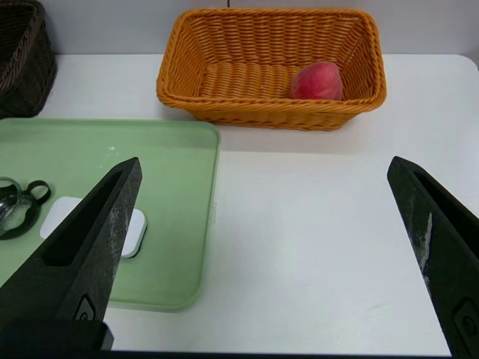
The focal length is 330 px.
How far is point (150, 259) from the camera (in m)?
0.401
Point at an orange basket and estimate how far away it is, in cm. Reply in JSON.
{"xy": [238, 53], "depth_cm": 54.1}
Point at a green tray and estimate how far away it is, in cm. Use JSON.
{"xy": [63, 152], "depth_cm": 49.2}
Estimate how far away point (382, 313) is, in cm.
35.4
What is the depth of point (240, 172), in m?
0.455
